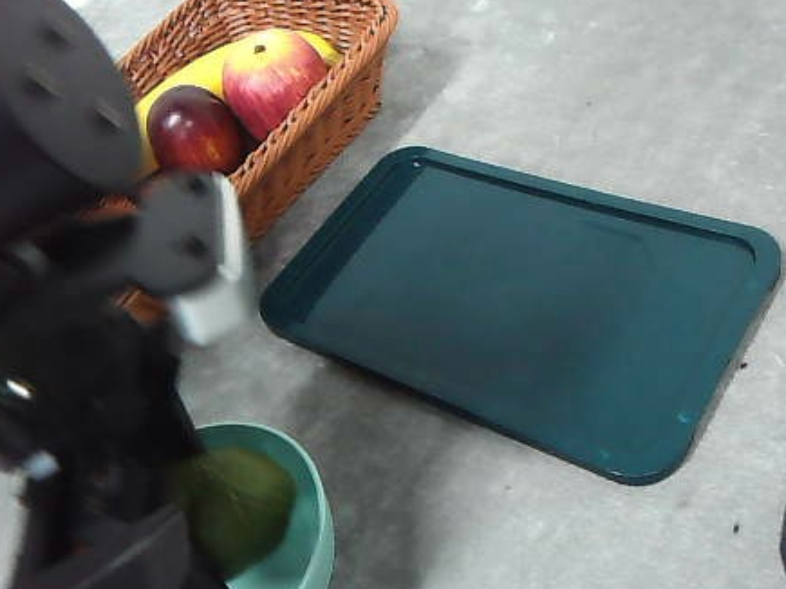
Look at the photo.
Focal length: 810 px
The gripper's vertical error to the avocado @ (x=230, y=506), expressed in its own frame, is 11.2 cm down.
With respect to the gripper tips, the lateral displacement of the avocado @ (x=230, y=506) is 10.3 cm left.
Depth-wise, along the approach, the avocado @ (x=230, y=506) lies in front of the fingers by 17.9 cm.
